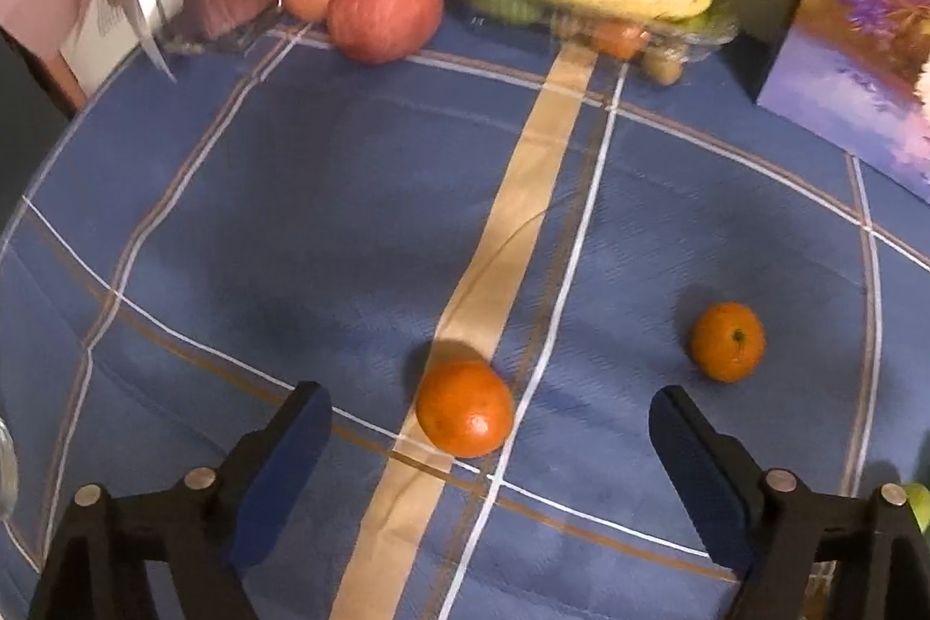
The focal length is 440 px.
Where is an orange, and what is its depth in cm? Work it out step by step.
Location: (466, 406)
Endpoints: (416, 415), (513, 404)
Span in the image = sqrt((513 - 416)^2 + (415 - 404)^2) = 98 px
Real span ≈ 3.7 cm
Distance from the camera = focal length * real span / span in the image = 440 * 3.7 / 98 = 16.6 cm
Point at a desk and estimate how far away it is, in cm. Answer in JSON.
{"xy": [227, 201], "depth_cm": 22.0}
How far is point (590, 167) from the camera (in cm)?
22.9
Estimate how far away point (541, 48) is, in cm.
27.3
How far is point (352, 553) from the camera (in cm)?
15.1
